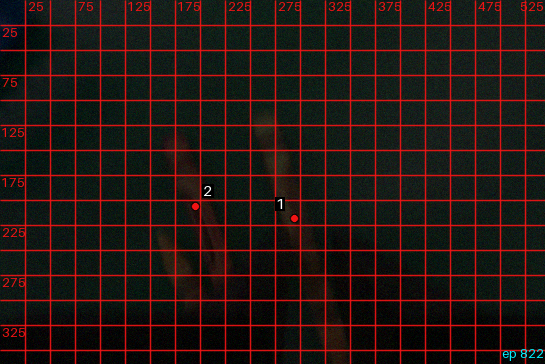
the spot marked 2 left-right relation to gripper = left
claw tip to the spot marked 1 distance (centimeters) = 1
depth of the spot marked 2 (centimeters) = 12
